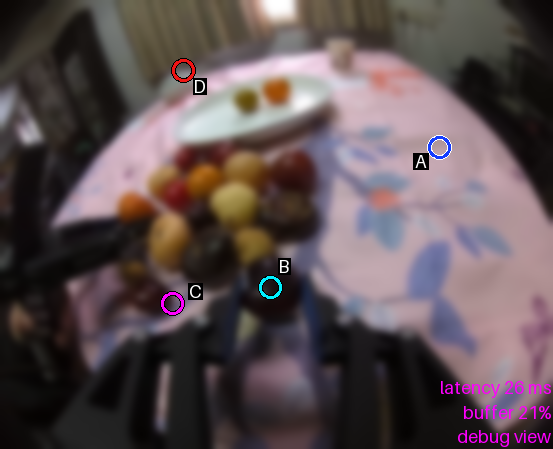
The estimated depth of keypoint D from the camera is 104 centimetres.
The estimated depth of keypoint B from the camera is 10 centimetres.
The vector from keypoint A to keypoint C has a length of 30 centimetres.
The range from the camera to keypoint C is 14 centimetres.
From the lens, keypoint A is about 17 centimetres away.
